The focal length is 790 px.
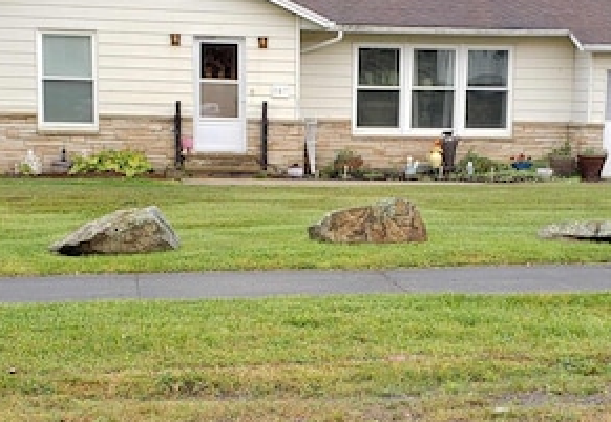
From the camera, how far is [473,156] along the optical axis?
14.6 meters

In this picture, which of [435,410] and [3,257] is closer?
[435,410]

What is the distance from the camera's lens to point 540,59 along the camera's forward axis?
49.4 ft

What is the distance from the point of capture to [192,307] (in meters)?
5.28

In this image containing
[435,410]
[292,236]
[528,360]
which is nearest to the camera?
[435,410]

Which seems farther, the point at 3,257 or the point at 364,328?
the point at 3,257

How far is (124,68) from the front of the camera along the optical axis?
12.8 meters

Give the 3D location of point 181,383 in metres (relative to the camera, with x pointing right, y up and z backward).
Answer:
(-0.61, -0.84, -3.95)

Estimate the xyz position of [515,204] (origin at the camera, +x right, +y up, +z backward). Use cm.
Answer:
(280, 11, -1099)

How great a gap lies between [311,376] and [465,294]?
6.80ft

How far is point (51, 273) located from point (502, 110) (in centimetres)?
1087

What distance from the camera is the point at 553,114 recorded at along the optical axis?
50.1 ft

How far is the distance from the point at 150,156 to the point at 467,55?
6.17 meters

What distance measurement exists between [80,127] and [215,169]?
2359 mm

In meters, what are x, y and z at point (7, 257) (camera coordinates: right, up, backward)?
(-2.55, -0.40, -6.64)

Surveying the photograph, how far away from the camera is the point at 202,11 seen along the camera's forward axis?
12.9m

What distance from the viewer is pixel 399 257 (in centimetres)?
703

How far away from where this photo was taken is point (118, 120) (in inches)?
508

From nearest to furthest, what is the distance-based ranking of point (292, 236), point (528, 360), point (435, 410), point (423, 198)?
point (435, 410) → point (528, 360) → point (292, 236) → point (423, 198)

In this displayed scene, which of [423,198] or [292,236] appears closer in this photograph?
[292,236]

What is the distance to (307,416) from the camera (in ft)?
11.8

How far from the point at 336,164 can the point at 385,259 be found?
724cm

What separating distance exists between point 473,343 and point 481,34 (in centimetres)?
1072
